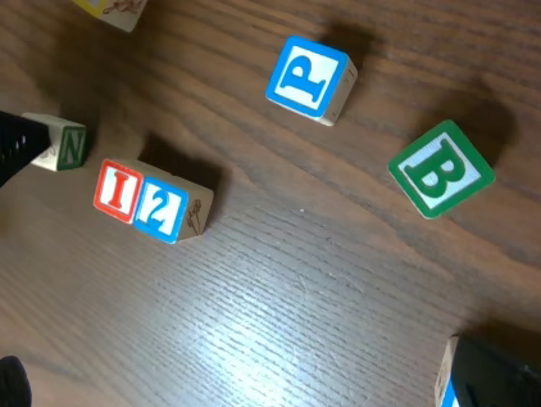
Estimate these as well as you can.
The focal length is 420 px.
> Guess how far the block at (313, 81) is from the lens. Answer in meters. Format: JSON
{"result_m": 0.183}
> Teleop here, how wide is the block at (313, 81) so I can set the jaws? Answer in meters. Format: JSON
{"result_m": 0.036}
